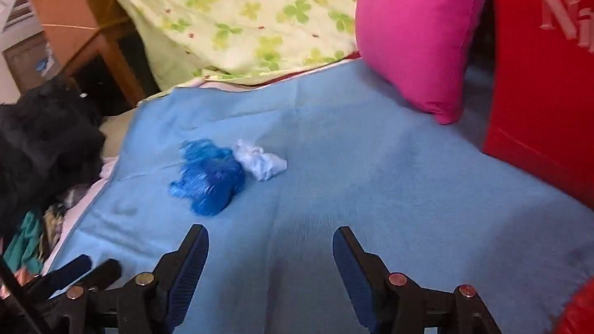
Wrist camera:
A grasp on the white wad requires a jaw opening of about 3 centimetres.
The z-distance from the camera to the white wad is 31 centimetres.
The distance from the white wad at column 260, row 164 to the pillow at column 421, row 10 is 29 centimetres.
